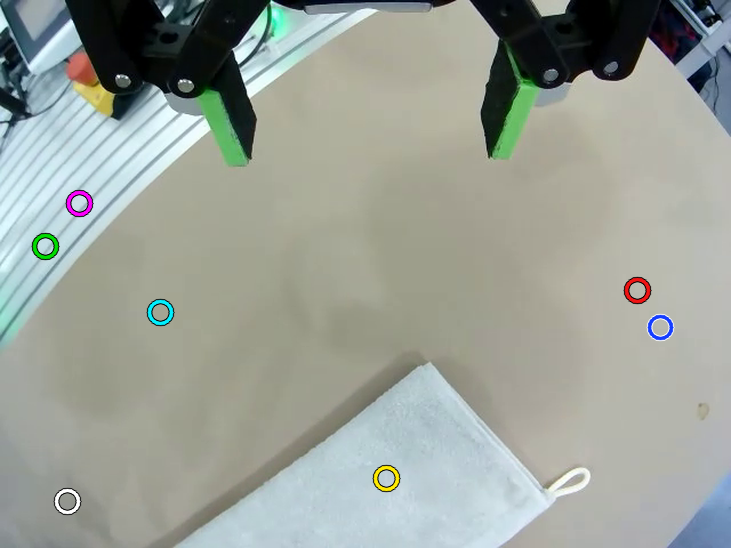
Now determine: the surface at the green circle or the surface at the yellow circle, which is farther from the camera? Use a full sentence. Between the surface at the green circle and the surface at the yellow circle, the greater distance from the camera belongs to the surface at the green circle.
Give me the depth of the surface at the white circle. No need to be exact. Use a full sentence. The surface at the white circle lies at roughly 0.28 m from the camera.
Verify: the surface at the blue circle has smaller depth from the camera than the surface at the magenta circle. yes
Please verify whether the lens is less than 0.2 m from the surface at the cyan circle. no
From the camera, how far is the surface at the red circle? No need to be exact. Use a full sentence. The distance between the lens and the surface at the red circle is 0.30 m.
